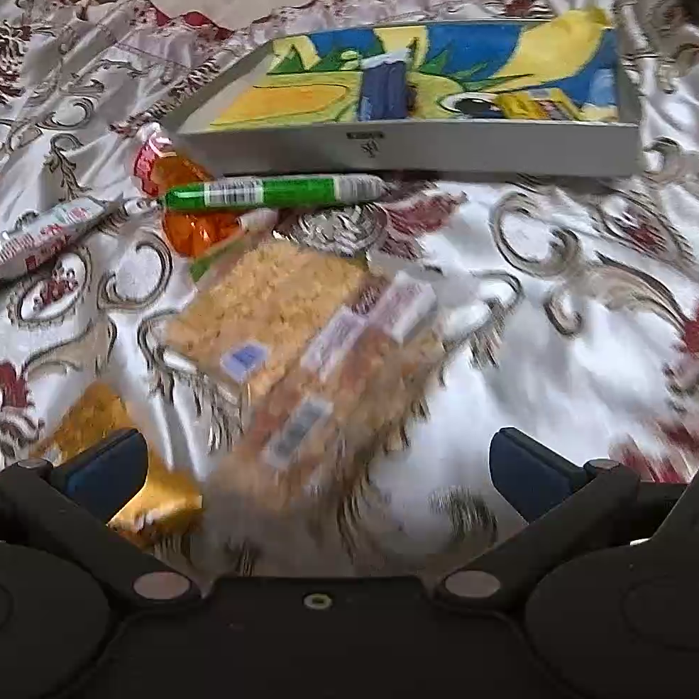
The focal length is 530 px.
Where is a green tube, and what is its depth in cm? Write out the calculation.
Pixel: (274, 192)
Edges: (161, 197), (397, 189)
Size in pixels = sqrt((397 - 161)**2 + (197 - 189)**2) = 236 px
Actual size ~ 15.0 cm
Depth = focal length * actual size / size in pixels = 530 * 15.0 / 236 = 33.7 cm
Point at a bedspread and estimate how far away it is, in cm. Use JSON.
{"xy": [632, 327], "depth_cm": 21.6}
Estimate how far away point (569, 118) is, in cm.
30.6
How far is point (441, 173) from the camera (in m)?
0.328
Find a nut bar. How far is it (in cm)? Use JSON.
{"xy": [334, 391], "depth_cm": 20.4}
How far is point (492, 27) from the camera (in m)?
0.445
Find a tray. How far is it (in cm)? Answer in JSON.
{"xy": [412, 150], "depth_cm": 30.8}
